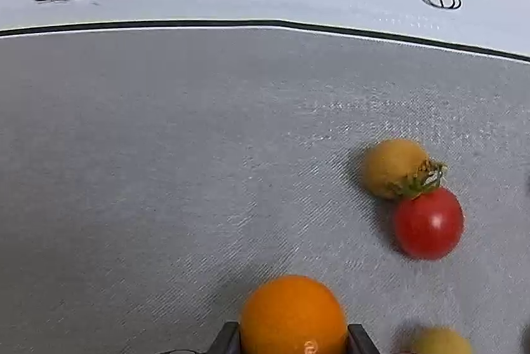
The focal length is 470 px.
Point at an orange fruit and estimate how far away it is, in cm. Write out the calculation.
Pixel: (294, 330)
Endpoints: (240, 338), (347, 338)
Apparent span = 347 − 240 = 107 px
True span ≈ 3.1 cm
Depth = focal length × true span ÷ apparent span = 470 × 3.1 ÷ 107 = 13.6 cm
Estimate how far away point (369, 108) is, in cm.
23.2
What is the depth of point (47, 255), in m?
0.18
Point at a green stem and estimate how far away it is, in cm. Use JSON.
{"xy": [421, 185], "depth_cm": 18.9}
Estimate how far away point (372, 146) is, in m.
0.22
